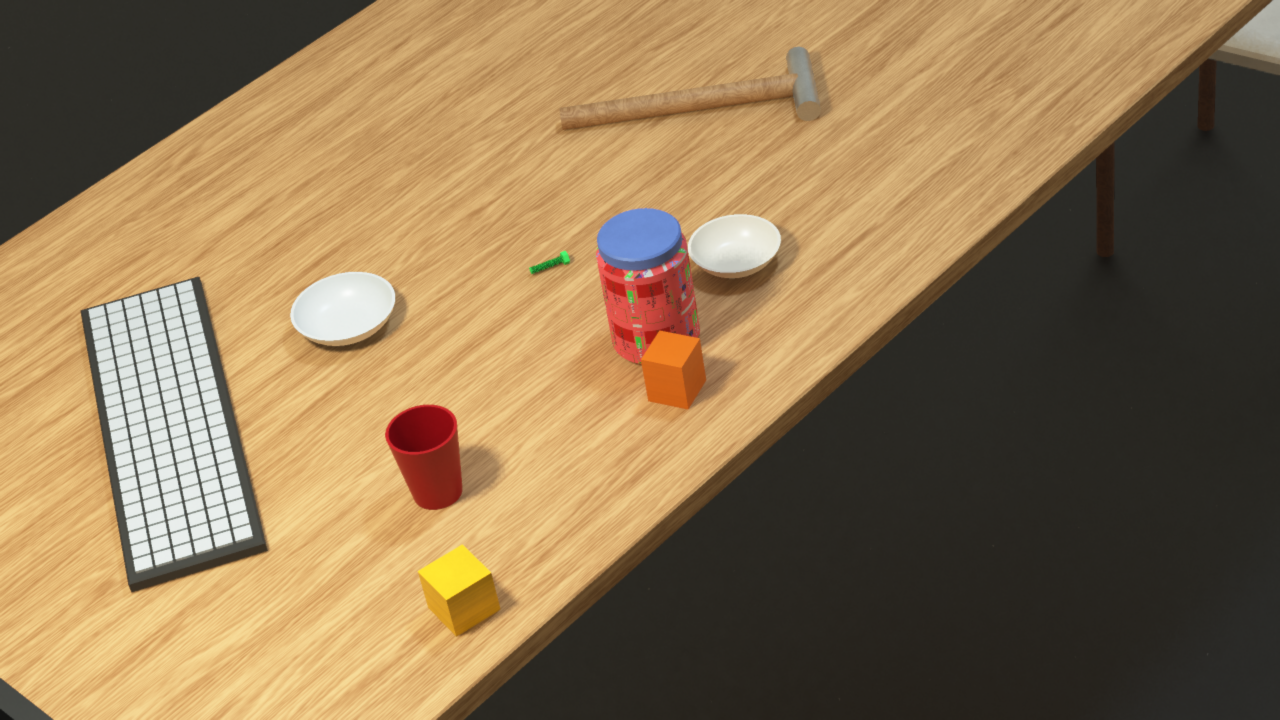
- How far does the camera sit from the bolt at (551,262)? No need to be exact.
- 2.4 m.
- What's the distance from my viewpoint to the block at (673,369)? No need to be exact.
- 2.2 m.
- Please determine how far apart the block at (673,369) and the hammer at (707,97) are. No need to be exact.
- 0.5 m.
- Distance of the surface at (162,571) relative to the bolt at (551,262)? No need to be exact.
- 0.5 m.
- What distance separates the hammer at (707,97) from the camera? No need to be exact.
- 2.6 m.
